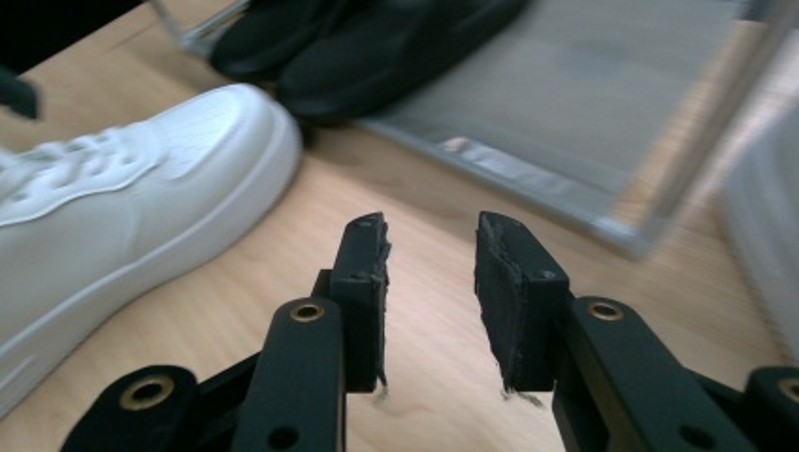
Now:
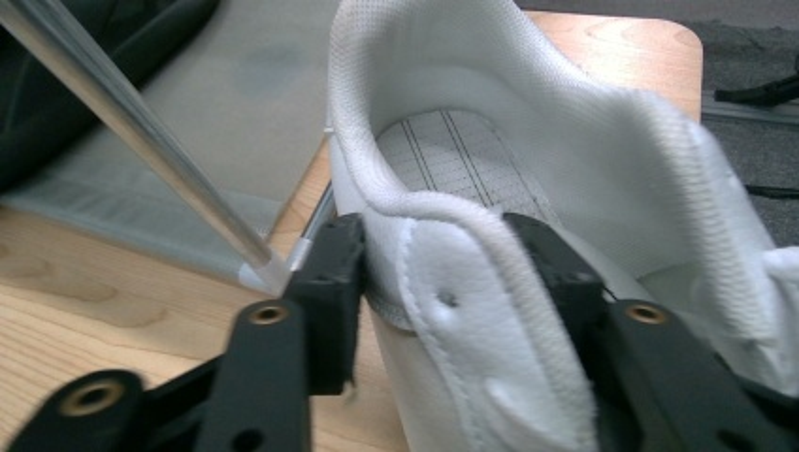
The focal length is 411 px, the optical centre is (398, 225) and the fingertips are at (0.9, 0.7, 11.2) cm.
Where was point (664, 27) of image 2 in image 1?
out of view
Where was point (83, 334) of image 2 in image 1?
[435, 239]
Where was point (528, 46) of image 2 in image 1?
out of view
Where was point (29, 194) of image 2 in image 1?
[383, 122]
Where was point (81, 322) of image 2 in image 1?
[433, 231]
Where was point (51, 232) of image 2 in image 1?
[398, 155]
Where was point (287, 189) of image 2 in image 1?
[634, 163]
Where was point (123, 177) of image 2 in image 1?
[465, 124]
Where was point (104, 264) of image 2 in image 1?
[449, 189]
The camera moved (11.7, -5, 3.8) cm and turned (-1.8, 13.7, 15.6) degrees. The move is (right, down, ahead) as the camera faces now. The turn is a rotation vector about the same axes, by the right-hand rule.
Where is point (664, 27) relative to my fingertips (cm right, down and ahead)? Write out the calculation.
Match in image 1: out of view, so can't triangulate
Depth by eye ≈ 23.4 cm
Right of the camera ≈ 15.3 cm
Down from the camera ≈ -11.4 cm
Offset = (right, down, depth) - fingertips = (15.3, -11.4, 23.4) - (0.9, 0.7, 11.2) = (14.4, -12.1, 12.2) cm
Is that point where the fingertips would close? no
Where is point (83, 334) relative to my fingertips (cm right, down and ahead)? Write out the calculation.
Match in image 1: (435, 239)
Lens distortion: small
Without the rotation = (435, 239) rotated by (1.8, -13.7, -15.6) degrees = (338, 229)
Parallax in x = 338 - 83 = 255 px
Pixels from centre = 338 - 398 = -60 px
Depth = (focal length · move right - pixels from centre · move ahead) / parallax = (411 · 11.7 - (-60) · 3.8) / 255 = (4808.7 - (-228)) / 255 = 5036.7 / 255 = 19.8 cm
Right of the camera = (x - centre x) · depth / focal length = (83 - 398) · 19.8 / 411 = -15.2 cm
Down from the camera = (y - centre y) · depth / focal length = (334 - 225) · 19.8 / 411 = 5.3 cm
Offset = (right, down, depth) - fingertips = (-15.2, 5.3, 19.8) - (0.9, 0.7, 11.2) = (-16.1, 4.6, 8.6) cm
Is that point where the fingertips would close? no
